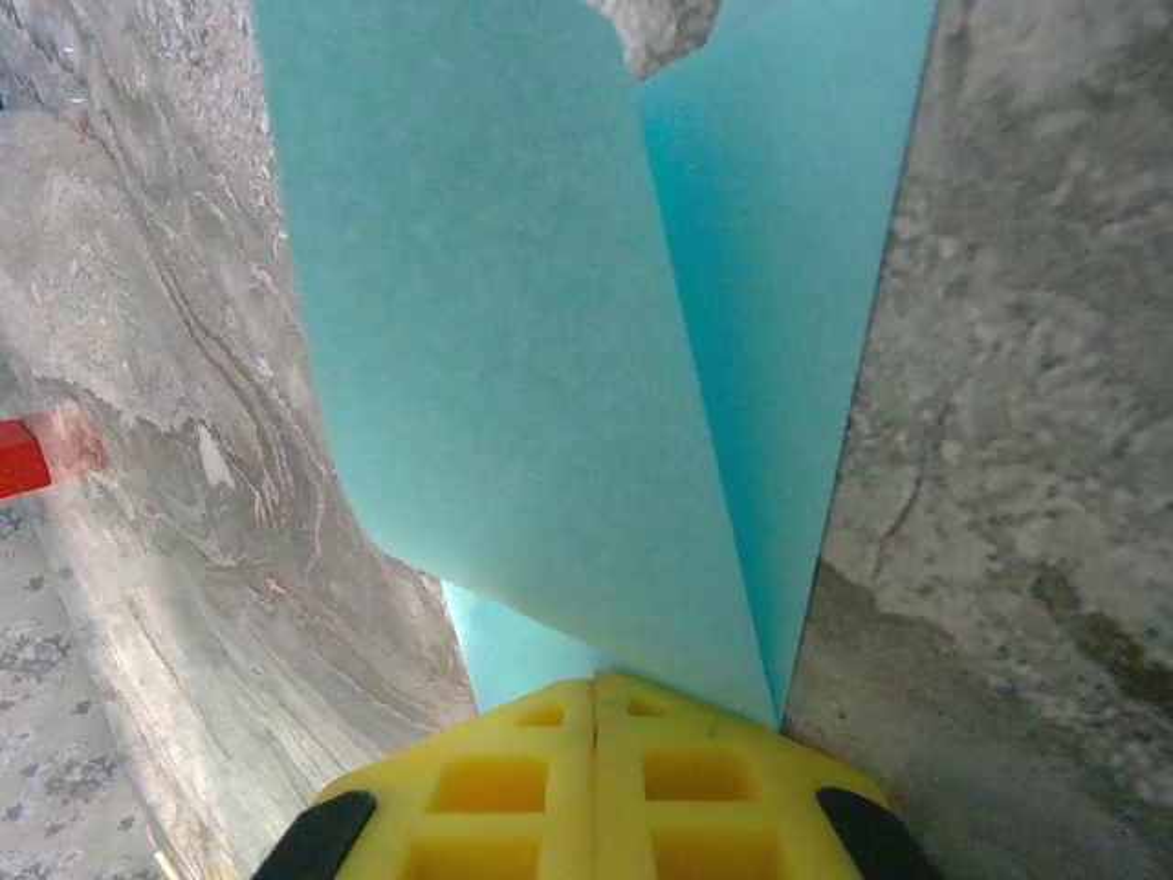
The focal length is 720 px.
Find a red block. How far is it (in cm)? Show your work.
Location: (22, 462)
Endpoints: (25, 428), (25, 492)
Size in the image = 492 − 428 = 64 px
Actual size ≈ 3.9 cm
Distance = focal length × actual size ÷ size in the image = 720 × 3.9 ÷ 64 = 43.9 cm
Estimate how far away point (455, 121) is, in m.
0.067
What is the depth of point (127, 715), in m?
0.501
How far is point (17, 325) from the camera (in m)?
0.354
